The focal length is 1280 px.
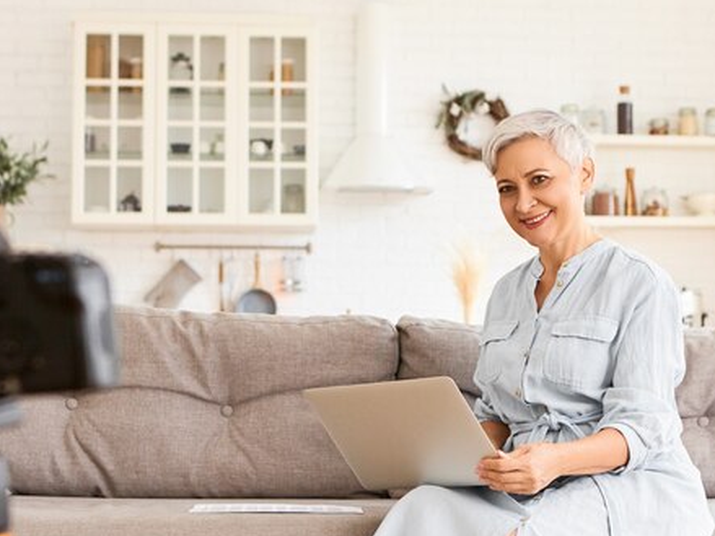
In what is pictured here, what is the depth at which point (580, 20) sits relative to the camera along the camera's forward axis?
642 centimetres

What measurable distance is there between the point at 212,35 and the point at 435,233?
1.44 meters

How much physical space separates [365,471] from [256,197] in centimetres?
347

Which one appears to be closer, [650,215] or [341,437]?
[341,437]

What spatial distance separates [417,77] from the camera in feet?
20.7

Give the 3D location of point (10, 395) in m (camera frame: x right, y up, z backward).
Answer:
(-0.27, -0.10, -0.99)

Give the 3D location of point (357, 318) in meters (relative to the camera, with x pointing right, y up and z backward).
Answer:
(0.00, -0.13, -3.21)

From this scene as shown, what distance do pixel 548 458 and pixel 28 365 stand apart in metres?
1.42

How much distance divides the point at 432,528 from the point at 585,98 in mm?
4402

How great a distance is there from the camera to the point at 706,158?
646 centimetres

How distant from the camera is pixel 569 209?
2577 mm

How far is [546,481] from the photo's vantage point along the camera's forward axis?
7.36 feet

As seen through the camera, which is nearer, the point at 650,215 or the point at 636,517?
the point at 636,517

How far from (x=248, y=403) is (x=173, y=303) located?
9.90 feet

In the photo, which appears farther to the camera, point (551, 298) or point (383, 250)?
point (383, 250)

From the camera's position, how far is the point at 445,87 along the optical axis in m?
6.31

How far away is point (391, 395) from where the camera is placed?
7.53 ft

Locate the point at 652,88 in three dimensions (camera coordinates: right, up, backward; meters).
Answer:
(1.47, 0.90, -6.46)

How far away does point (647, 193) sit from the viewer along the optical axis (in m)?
6.30

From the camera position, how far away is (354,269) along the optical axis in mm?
6227

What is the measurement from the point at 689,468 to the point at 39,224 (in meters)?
4.22
